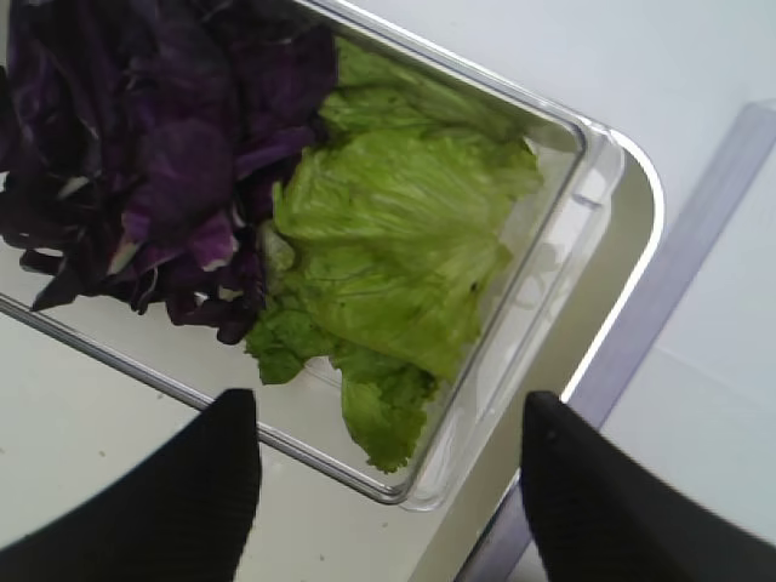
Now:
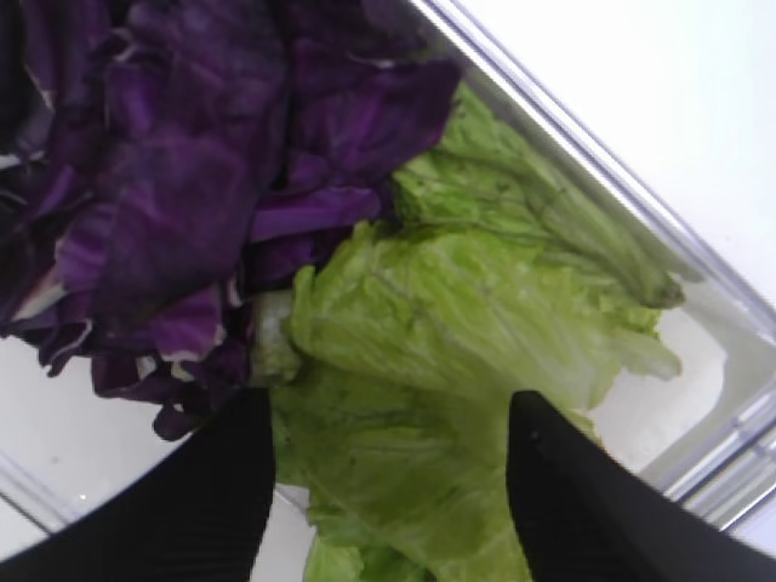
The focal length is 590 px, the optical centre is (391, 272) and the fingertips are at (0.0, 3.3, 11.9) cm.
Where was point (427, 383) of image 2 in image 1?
[371, 233]
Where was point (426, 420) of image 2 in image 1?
[386, 268]
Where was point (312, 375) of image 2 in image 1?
[303, 259]
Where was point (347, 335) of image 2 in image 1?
[313, 219]
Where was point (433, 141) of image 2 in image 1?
[333, 81]
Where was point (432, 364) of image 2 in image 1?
[371, 220]
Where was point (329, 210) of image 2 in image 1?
[281, 145]
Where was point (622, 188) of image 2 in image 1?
[460, 72]
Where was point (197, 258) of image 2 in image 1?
[205, 195]
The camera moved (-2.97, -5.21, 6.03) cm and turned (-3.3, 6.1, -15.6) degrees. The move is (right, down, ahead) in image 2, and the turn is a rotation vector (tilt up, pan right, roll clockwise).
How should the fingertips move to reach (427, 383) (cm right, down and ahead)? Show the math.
Same point in image 1: (371, 233)
Lens distortion: small
Without the rotation = (371, 233) rotated by (3.3, -6.1, 15.6) degrees = (324, 186)
Disparity in y = 186 - 383 = -197 px
Pixels from centre = 186 - 272 = -86 px
Depth = (focal length × move down - pixels from centre × move ahead) / disparity = (590 × (-5.21) - (-86) × 6.03) / (-197) = (-3073.9 - (-518.58)) / (-197) = -2555.32 / (-197) = 13.0 cm
Right of the camera = (x - centre x) × depth / focal length = (427 - 391) × 13.0 / 590 = 0.8 cm
Down from the camera = (y - centre y) × depth / focal length = (383 - 272) × 13.0 / 590 = 2.4 cm
Offset = (right, down, depth) - fingertips = (0.8, 2.4, 13.0) - (0.0, 3.3, 11.9) = (0.8, -0.9, 1.1) cm
Is that point where the fingertips would close? maybe
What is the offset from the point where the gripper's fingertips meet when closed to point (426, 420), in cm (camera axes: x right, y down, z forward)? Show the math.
Same point in image 1: (386, 268)
Lens distortion: small
Without the rotation = (386, 268) rotated by (3.3, -6.1, 15.6) degrees = (329, 224)
Disparity in y = 224 - 420 = -196 px
Pixels from centre = 224 - 272 = -48 px
Depth = (focal length × move down - pixels from centre × move ahead) / disparity = (590 × (-5.21) - (-48) × 6.03) / (-196) = (-3073.9 - (-289.44)) / (-196) = -2784.46 / (-196) = 14.2 cm
Right of the camera = (x - centre x) × depth / focal length = (426 - 391) × 14.2 / 590 = 0.8 cm
Down from the camera = (y - centre y) × depth / focal length = (420 - 272) × 14.2 / 590 = 3.6 cm
Offset = (right, down, depth) - fingertips = (0.8, 3.6, 14.2) - (0.0, 3.3, 11.9) = (0.8, 0.3, 2.3) cm
Is that point where the fingertips would close? no
